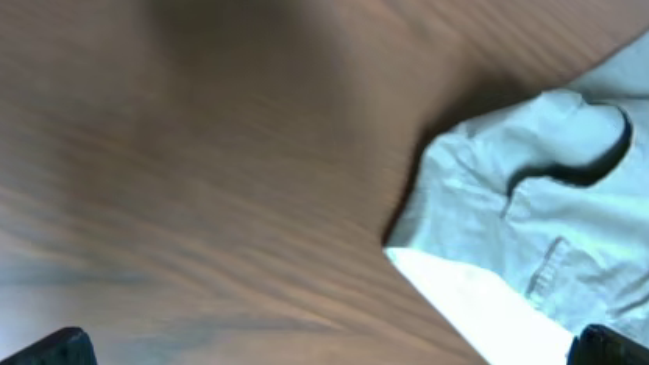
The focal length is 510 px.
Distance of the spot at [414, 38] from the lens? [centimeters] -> 31
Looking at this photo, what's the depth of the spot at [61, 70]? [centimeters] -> 22
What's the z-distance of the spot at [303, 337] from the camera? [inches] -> 10
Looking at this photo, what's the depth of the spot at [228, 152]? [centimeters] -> 25
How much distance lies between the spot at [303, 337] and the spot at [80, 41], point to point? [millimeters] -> 178
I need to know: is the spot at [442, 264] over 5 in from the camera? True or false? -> true
